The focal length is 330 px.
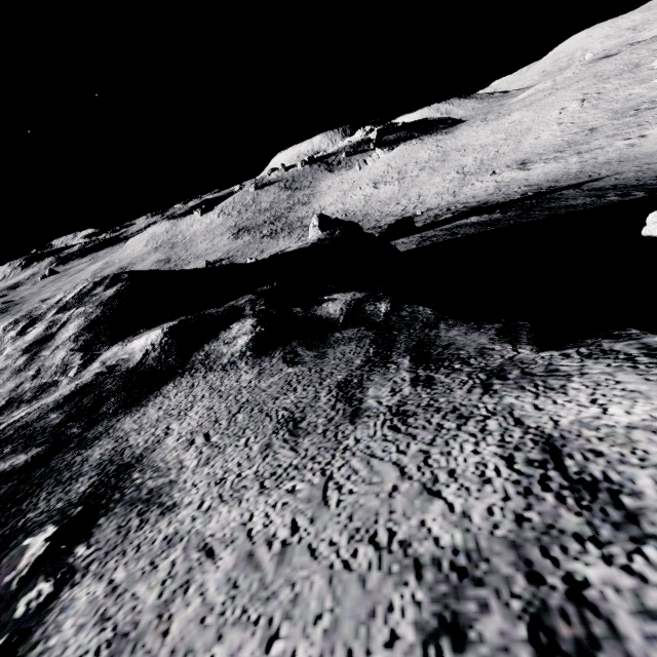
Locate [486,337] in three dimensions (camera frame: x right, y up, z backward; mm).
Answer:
(1103, -61, -2299)

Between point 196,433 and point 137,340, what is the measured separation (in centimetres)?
253

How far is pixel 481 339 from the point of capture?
2275 mm

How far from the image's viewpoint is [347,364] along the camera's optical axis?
96.2 inches

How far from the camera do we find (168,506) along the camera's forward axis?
1.59 meters

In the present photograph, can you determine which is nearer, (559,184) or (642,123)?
(559,184)

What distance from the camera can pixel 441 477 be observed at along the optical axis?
1225 millimetres

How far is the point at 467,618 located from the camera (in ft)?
2.66

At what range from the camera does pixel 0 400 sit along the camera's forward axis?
4098 mm

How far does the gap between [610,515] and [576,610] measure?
0.30m

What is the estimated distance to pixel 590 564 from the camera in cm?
84

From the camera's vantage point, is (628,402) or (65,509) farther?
(65,509)

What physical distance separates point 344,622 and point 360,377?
1411mm

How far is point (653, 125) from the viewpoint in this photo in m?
25.8

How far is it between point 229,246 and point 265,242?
44.4ft

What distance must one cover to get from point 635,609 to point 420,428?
2.79 feet

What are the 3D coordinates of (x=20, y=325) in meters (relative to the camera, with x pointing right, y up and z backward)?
(-5.71, 0.05, -6.08)

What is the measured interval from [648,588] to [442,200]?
129 feet

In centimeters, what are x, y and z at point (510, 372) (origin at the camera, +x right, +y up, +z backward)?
(98, -23, -177)

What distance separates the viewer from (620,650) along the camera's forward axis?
0.69 metres

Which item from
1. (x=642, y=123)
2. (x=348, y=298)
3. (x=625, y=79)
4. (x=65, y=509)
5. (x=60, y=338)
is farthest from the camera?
(x=625, y=79)

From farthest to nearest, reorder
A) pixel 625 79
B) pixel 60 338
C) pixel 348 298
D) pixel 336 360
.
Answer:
pixel 625 79, pixel 60 338, pixel 348 298, pixel 336 360

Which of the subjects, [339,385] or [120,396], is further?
[120,396]
